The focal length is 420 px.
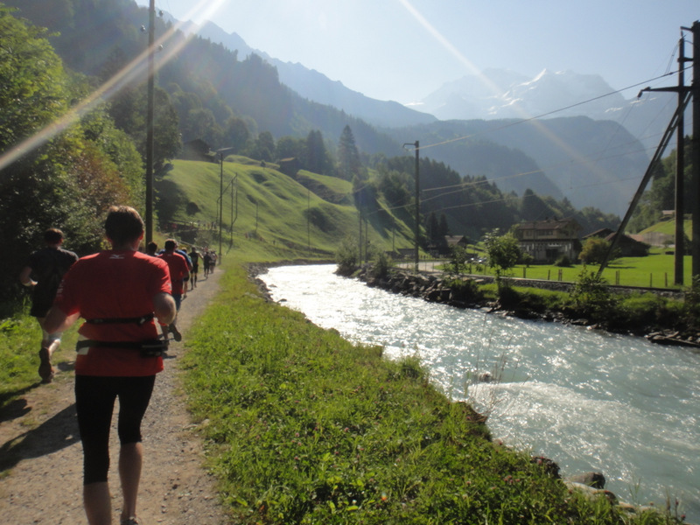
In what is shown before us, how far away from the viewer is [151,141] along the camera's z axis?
62.0ft

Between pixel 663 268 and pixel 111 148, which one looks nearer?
pixel 111 148

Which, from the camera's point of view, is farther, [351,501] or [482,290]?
[482,290]

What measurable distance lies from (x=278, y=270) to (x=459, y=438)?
203ft

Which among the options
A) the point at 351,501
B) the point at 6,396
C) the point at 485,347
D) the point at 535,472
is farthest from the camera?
the point at 485,347

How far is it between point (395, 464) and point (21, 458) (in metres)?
4.33

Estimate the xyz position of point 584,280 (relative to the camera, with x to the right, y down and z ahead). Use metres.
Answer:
(15.84, 1.21, 28.02)

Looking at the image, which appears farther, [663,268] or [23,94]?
[663,268]

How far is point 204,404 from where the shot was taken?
21.5ft

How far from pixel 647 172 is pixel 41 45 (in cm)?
3049

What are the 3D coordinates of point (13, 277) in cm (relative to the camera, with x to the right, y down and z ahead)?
(-1042, 47, 1287)

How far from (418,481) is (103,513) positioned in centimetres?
304

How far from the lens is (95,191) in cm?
2317

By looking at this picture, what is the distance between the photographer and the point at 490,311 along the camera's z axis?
105 feet

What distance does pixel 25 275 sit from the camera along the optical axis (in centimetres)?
651

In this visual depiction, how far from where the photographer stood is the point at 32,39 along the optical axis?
14.8 metres

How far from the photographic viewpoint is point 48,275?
6684mm

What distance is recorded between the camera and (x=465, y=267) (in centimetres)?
4234

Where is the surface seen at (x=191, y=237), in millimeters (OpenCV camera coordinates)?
(-25291, -3971, 66188)

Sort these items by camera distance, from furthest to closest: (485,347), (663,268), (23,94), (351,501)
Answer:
(663,268) → (485,347) → (23,94) → (351,501)

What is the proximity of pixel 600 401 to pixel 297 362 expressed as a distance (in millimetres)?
9667

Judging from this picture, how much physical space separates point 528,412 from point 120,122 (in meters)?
85.8

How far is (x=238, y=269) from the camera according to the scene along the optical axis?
46625 millimetres
